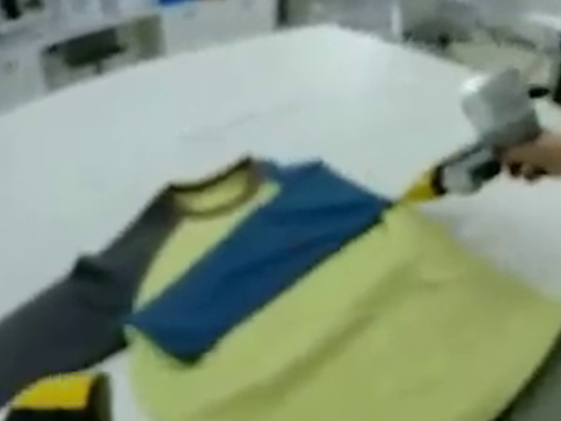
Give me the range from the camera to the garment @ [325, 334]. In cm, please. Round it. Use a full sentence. The camera sees the garment @ [325, 334] at a depth of 34 centimeters.
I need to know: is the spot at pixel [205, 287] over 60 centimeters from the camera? No.
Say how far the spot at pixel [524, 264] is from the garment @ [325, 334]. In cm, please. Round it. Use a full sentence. The estimated distance from the garment @ [325, 334] to the spot at pixel [524, 264] is 24 centimeters.
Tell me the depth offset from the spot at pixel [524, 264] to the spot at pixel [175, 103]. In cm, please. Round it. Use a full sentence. The distance from the camera to the spot at pixel [175, 103] minus the distance to the spot at pixel [524, 264] comes out to 43 centimeters.
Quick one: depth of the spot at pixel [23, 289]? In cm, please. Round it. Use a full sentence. The depth of the spot at pixel [23, 289] is 41 centimeters.
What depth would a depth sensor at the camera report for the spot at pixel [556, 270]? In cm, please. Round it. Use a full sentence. Looking through the camera, the spot at pixel [556, 270] is about 37 centimeters away.
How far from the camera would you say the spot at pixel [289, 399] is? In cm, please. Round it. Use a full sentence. The spot at pixel [289, 399] lies at roughly 29 centimeters from the camera.
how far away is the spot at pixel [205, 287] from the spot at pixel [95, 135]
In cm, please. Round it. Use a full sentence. Between the spot at pixel [95, 135] and the spot at pixel [205, 287], the distance is 49 centimeters.
